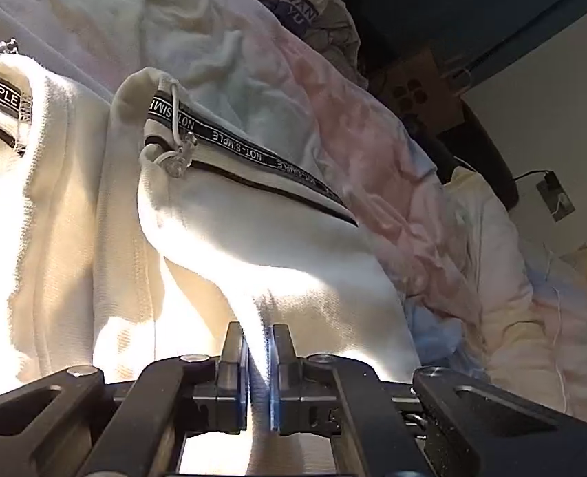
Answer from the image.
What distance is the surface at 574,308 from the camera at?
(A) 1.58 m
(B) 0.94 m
(B)
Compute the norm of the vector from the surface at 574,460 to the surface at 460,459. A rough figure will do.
0.02 m
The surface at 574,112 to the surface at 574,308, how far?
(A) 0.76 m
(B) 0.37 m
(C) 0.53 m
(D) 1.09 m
(D)
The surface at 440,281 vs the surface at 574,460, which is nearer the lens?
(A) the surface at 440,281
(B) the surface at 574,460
(B)
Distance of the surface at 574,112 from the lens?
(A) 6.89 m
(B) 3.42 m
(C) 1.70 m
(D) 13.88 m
(C)
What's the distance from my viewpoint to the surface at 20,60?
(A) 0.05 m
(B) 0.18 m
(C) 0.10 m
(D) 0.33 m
(B)
